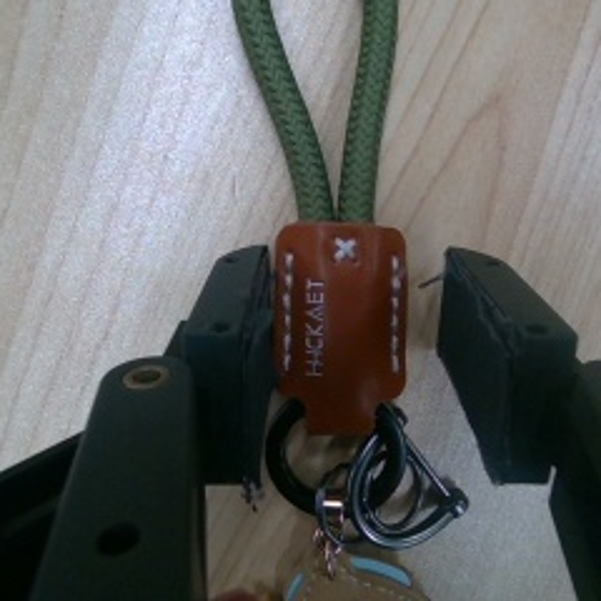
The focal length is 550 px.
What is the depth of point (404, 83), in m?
0.112
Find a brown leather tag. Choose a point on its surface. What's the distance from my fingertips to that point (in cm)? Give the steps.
Where the fingertips would meet: pixel (347, 277), depth ~ 10.8 cm
Brown leather tag: pixel (339, 259), depth ~ 9.0 cm
Forward = object depth - fingertip depth = 9.0 - 10.8 = -1.8 cm
Right of the fingertips ~ -0.2 cm
Down from the fingertips ~ -0.2 cm
Straight-line distance = sqrt(forward**2 + right**2 + down**2) = sqrt((-1.8)**2 + (-0.2)**2 + (-0.2)**2) = 1.8 cm
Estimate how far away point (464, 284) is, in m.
0.088
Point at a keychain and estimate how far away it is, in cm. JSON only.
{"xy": [339, 326], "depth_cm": 9.1}
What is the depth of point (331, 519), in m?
0.109
